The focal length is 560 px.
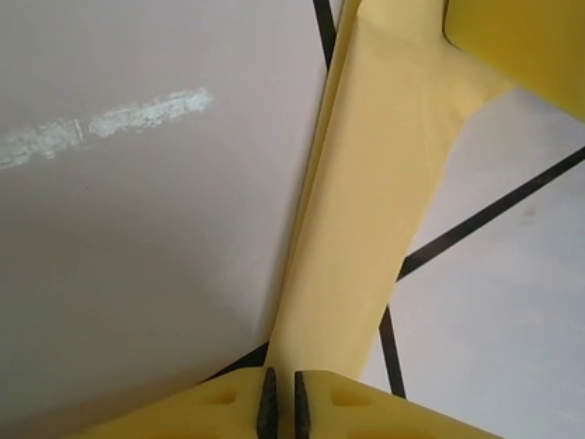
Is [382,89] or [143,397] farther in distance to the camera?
[382,89]

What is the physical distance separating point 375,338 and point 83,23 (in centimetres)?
8.0

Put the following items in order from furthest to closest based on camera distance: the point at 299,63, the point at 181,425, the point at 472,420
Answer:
the point at 472,420, the point at 299,63, the point at 181,425

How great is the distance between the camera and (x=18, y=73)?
0.223 ft

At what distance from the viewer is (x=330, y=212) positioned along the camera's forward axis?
0.102 meters

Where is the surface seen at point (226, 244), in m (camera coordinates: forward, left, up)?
(0.090, 0.011, -0.004)

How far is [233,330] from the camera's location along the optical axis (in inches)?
3.67

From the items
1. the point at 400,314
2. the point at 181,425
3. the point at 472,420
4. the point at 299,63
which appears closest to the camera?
the point at 181,425

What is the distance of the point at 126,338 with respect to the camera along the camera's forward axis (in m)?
0.081

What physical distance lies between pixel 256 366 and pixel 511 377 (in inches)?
3.52

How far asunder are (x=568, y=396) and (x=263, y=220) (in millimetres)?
133

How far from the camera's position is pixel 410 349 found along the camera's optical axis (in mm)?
123

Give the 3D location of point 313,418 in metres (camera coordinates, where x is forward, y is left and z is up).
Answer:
(0.075, -0.003, -0.026)

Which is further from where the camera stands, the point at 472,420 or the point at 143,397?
the point at 472,420

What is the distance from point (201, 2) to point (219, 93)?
1.4 cm

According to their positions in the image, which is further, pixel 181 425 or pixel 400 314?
pixel 400 314

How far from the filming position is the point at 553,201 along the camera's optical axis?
0.158m

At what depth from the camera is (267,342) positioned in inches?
3.87

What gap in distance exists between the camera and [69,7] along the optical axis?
71 millimetres

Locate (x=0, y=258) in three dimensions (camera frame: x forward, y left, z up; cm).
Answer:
(6.9, 3.7, -0.5)

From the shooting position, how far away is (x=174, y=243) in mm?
84

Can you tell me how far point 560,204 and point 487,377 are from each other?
2.16 inches

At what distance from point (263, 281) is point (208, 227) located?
0.015 meters
